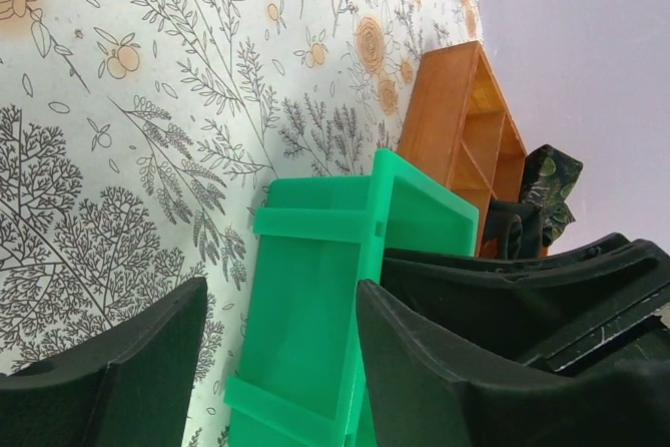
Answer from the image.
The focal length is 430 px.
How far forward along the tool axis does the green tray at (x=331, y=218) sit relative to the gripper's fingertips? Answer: 5.0 cm
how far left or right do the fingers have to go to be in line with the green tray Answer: right: 2.2 cm
